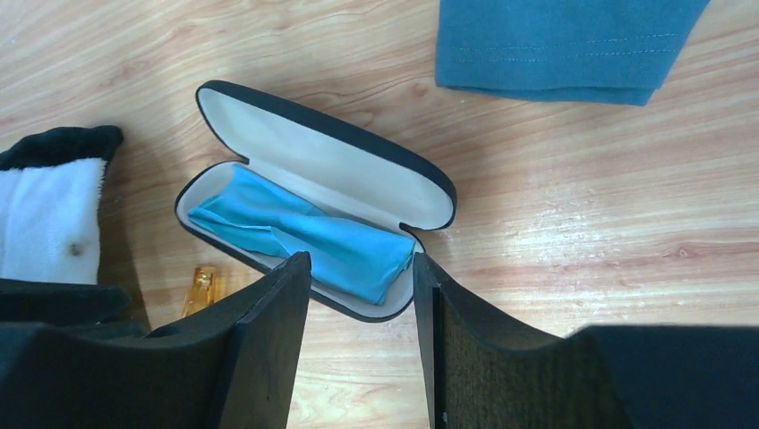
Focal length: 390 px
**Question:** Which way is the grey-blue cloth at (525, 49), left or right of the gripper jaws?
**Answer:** Going by the photo, right.

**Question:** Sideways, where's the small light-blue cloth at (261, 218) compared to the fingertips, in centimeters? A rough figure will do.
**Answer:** From here, 6 centimeters left.

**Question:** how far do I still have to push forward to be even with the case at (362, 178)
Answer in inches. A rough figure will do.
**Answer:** That'd be 3 inches.

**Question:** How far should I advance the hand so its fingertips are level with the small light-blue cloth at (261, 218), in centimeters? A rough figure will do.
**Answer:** Looks like 6 centimeters.

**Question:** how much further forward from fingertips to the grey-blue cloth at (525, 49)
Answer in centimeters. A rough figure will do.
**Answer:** Still 11 centimeters.

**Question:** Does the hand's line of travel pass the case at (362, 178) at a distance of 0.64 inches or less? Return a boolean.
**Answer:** false

